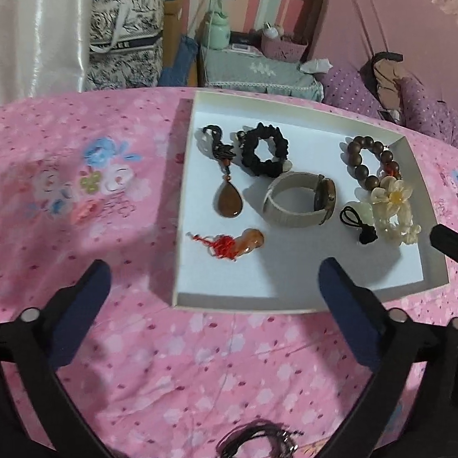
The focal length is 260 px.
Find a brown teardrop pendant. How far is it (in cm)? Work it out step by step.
Pixel: (230, 204)
Edges: (230, 182), (230, 217)
Span in the image = 217 − 182 = 35 px
Real span ≈ 3.6 cm
Depth = focal length × real span / span in the image = 260 × 3.6 / 35 = 26.7 cm
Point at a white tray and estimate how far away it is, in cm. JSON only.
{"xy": [276, 277], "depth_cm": 22.7}
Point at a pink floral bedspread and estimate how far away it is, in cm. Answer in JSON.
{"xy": [59, 183], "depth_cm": 23.2}
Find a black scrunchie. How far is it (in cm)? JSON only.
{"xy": [249, 140], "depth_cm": 27.9}
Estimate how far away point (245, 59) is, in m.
0.943
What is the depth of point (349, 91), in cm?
84.3
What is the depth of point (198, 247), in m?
0.233
